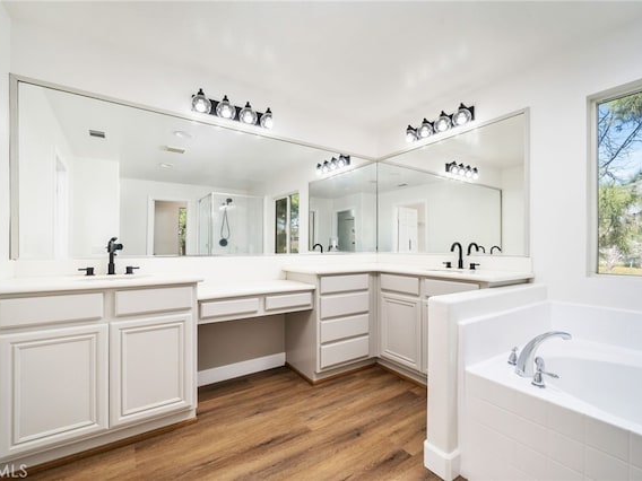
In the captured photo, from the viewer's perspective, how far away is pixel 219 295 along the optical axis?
210cm

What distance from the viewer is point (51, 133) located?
206 centimetres

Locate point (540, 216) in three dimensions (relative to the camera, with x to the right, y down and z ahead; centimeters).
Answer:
(162, -18, 227)

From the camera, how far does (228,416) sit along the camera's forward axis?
208cm

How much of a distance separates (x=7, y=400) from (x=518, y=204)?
331 centimetres

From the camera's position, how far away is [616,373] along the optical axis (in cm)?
166

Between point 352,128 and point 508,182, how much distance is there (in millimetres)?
1690

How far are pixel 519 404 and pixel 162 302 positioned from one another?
187cm

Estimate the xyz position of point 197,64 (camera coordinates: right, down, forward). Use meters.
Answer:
(-0.95, -1.35, 2.42)

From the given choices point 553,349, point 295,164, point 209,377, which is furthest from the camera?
point 295,164

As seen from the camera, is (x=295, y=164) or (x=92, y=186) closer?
(x=92, y=186)

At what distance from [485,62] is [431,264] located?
1.72m

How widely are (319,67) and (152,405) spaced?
8.41 ft

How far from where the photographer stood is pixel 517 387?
1.33m

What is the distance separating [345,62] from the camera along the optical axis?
2358 millimetres

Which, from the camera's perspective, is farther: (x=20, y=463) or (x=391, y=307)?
(x=391, y=307)

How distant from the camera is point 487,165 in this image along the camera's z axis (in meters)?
2.62

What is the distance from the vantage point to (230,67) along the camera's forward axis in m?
2.44

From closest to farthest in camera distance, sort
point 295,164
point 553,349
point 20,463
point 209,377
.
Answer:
point 20,463 → point 553,349 → point 209,377 → point 295,164

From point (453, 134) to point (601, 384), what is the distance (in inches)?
83.7

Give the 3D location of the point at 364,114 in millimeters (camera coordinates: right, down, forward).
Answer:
(449, -1297, 3205)

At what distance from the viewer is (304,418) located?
2047 mm
